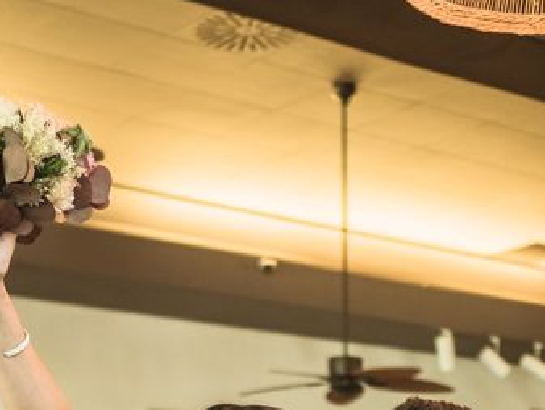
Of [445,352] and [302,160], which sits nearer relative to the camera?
[302,160]

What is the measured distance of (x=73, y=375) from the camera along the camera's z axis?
11.7 m

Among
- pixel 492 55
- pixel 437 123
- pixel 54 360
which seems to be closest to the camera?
pixel 492 55

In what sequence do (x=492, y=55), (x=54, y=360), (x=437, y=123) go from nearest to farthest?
1. (x=492, y=55)
2. (x=437, y=123)
3. (x=54, y=360)

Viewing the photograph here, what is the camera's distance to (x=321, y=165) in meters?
9.87

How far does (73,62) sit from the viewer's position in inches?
315

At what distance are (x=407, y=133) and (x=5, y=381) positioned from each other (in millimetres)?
6787

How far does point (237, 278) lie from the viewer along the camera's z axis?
445 inches

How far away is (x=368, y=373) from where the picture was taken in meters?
9.49

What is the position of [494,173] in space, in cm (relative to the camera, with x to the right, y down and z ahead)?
(132, -19, 1002)

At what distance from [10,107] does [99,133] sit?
22.5 ft

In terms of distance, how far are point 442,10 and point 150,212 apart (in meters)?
7.79

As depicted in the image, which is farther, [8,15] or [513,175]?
[513,175]

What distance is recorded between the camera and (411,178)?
33.5 ft

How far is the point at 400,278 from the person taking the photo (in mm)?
12812

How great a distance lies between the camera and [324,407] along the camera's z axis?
13.1 metres

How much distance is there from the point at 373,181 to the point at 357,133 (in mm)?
1167

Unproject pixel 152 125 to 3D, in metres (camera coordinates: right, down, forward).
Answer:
(-0.65, -0.43, 9.10)

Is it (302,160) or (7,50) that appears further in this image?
(302,160)

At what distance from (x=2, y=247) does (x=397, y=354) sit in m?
11.0

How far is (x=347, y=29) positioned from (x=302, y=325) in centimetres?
583

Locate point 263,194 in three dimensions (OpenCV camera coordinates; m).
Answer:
(-0.06, -0.07, 10.60)

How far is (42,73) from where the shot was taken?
26.8 feet
